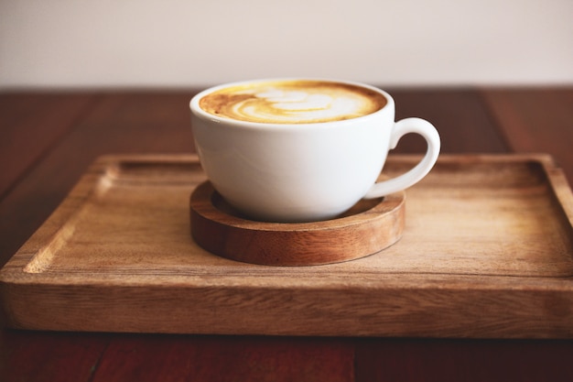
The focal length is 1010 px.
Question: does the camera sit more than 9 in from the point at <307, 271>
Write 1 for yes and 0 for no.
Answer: 1

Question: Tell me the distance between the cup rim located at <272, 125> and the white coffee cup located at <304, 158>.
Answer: About 0.9 in, straight-line.

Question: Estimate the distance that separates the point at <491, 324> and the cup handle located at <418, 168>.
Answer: roughly 4.1 in

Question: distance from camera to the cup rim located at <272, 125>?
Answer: Somewhere near 19.4 in.

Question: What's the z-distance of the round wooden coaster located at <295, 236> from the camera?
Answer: I'd say 20.0 in.

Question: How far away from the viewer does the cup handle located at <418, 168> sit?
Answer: 21.3 in from the camera.

